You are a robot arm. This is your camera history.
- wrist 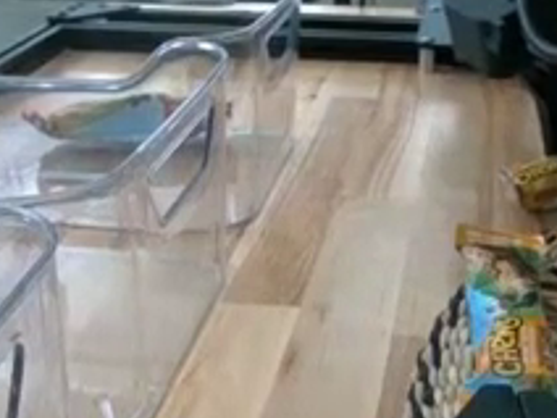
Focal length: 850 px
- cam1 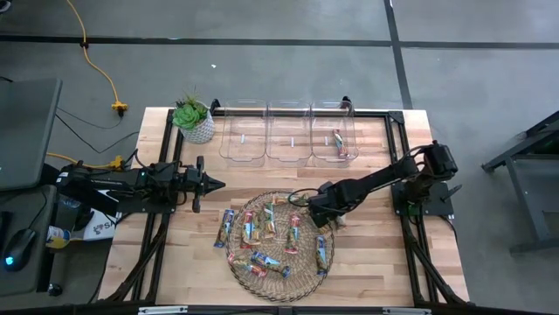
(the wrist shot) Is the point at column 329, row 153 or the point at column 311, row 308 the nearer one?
the point at column 311, row 308
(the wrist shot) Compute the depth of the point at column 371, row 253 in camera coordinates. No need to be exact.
0.43 m
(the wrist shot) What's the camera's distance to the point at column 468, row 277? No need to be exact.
0.37 m
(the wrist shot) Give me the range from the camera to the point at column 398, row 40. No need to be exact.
0.73 m
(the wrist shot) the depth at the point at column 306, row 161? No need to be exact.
0.54 m
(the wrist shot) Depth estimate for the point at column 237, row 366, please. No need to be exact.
0.36 m
